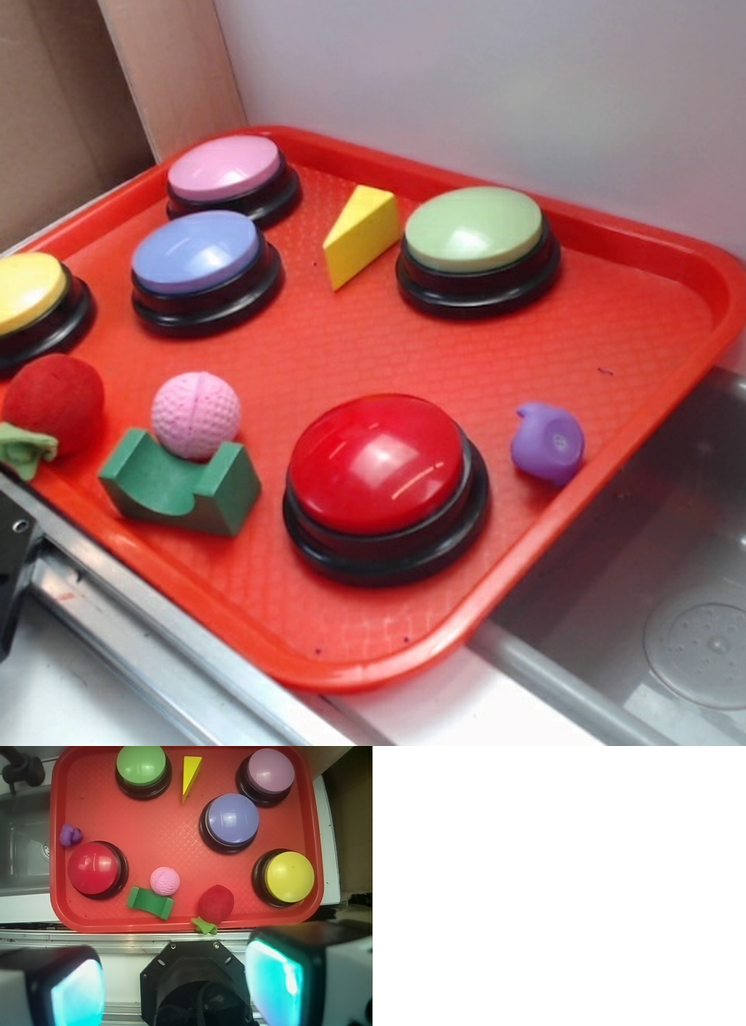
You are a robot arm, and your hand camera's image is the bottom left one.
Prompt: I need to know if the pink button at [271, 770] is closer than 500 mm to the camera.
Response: Yes.

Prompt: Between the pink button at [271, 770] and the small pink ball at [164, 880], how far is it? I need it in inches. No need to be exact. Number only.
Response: 9

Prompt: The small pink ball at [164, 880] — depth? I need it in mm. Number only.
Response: 261

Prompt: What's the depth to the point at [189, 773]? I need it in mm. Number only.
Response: 262

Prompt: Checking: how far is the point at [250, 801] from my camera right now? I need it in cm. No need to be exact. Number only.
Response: 26

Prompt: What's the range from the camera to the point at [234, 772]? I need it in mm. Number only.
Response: 300

